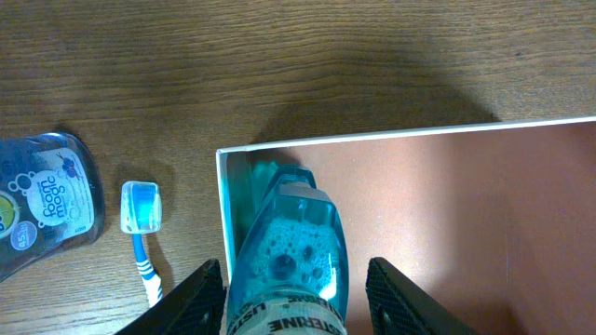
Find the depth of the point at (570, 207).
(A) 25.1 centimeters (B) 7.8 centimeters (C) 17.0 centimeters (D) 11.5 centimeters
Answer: (C)
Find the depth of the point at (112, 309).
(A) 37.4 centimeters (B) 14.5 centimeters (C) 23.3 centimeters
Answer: (C)
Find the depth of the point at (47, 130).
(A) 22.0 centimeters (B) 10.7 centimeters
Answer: (A)
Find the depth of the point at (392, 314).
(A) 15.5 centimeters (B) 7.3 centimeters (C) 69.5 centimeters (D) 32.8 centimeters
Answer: (B)
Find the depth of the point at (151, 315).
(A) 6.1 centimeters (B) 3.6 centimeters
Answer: (A)
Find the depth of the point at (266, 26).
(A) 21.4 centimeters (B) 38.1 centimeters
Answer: (A)
